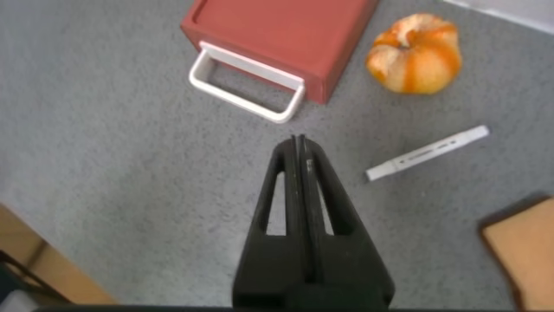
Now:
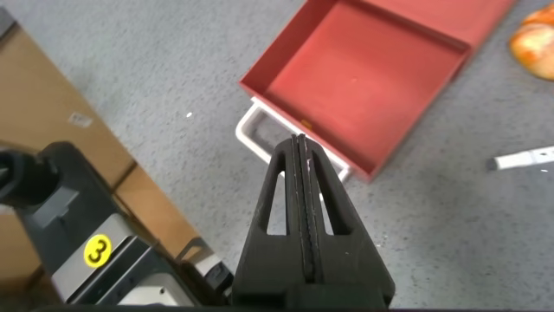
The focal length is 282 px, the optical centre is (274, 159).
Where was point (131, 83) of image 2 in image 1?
[15, 143]
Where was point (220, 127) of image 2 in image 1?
[117, 178]
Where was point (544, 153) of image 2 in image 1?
[402, 161]
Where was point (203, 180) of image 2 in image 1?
[107, 237]
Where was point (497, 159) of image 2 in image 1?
[367, 171]
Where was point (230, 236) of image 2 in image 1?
[141, 290]
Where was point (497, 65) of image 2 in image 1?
[360, 83]
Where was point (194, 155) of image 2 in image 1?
[94, 212]
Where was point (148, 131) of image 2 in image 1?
[41, 193]
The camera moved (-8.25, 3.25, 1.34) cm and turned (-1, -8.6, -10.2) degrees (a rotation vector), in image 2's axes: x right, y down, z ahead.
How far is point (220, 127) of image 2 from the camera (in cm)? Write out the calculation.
In image 1: (117, 178)
Lens distortion: small
Corrected for the turn = (117, 178) rotated by (1, 8.6, 10.2) degrees = (168, 149)
Disparity in x = 168 − 220 = -52 px
Pixels from centre = 168 − 274 = -106 px
Depth = (focal length × move right − pixels from centre × move ahead) ÷ disparity = (282 × (-8.25) − (-106) × 1.34) ÷ (-52) = (-2326.5 − (-142.04)) ÷ (-52) = -2184.46 ÷ (-52) = 42.0 cm
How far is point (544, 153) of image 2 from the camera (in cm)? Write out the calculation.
In image 1: (402, 161)
Lens distortion: small
Corrected for the turn = (402, 161) rotated by (1, 8.6, 10.2) degrees = (455, 185)
Disparity in x = 455 − 544 = -89 px
Pixels from centre = 455 − 274 = 181 px
Depth = (focal length × move right − pixels from centre × move ahead) ÷ disparity = (282 × (-8.25) − 181 × 1.34) ÷ (-89) = (-2326.5 − 242.54) ÷ (-89) = -2569.04 ÷ (-89) = 28.9 cm
